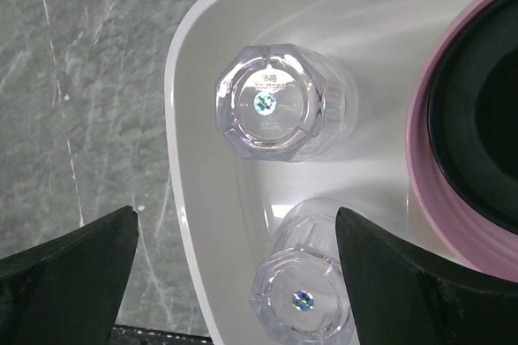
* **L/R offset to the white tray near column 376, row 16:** Right by 9.1 centimeters.
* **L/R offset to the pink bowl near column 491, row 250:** Right by 15.4 centimeters.
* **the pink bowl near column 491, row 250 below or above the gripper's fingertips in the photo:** Below.
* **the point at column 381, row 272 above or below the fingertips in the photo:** Below.
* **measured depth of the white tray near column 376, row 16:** 23.7 centimeters.
